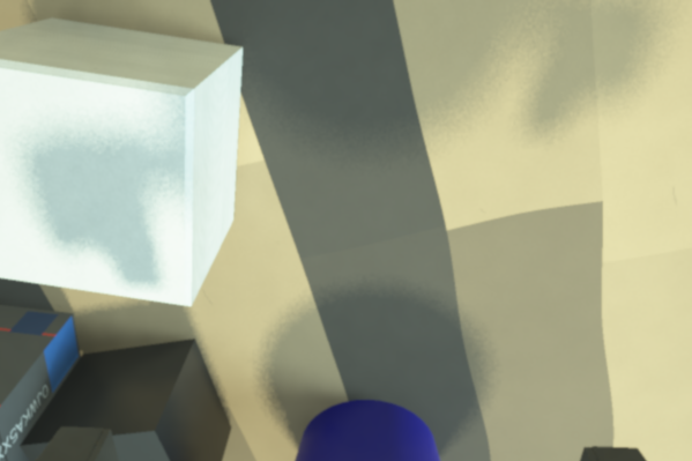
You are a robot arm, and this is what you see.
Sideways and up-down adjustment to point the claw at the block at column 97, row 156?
Left: 2.3 in, up: 2.0 in.

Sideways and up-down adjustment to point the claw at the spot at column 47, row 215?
Left: 2.9 in, up: 1.3 in.

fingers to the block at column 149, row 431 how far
3.7 in.

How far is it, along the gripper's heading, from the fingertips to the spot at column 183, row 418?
2.7 in.

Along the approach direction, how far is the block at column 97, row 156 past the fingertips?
1.7 in.

